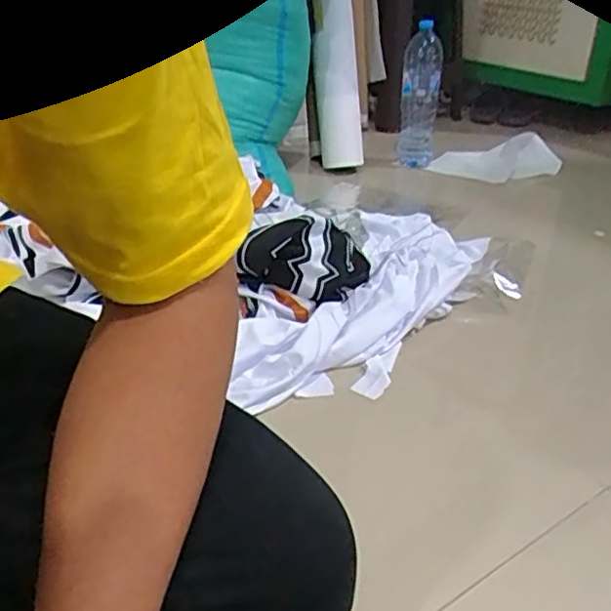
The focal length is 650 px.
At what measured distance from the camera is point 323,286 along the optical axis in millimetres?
817

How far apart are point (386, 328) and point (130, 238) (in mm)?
539

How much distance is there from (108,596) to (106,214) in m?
0.184

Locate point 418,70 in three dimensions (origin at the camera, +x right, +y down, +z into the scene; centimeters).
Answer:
(23.2, -48.4, 134.8)

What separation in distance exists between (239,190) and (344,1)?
3.415ft

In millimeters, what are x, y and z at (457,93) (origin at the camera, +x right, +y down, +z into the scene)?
(413, -578, 1782)

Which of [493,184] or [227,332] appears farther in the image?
[493,184]

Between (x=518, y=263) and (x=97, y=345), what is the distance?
817 mm

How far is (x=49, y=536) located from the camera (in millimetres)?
327

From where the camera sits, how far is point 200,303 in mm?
357

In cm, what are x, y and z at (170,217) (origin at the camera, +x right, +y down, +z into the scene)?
(-6.7, -4.4, 32.4)

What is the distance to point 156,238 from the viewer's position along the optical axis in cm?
32.6

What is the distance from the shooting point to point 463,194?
4.354 ft

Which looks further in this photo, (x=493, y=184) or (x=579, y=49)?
(x=579, y=49)

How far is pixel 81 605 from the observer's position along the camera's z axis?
0.310 m

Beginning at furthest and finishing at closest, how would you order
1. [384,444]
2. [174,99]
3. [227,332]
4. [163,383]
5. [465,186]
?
[465,186]
[384,444]
[227,332]
[163,383]
[174,99]

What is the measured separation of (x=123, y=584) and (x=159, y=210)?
18.3cm

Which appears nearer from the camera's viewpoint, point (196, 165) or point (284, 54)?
point (196, 165)

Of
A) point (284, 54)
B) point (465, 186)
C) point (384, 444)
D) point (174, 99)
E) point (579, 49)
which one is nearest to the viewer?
point (174, 99)

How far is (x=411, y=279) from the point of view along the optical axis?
890 millimetres

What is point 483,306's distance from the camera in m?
0.935

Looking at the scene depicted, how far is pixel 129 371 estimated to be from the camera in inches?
13.41

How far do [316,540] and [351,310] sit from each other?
1.407 ft
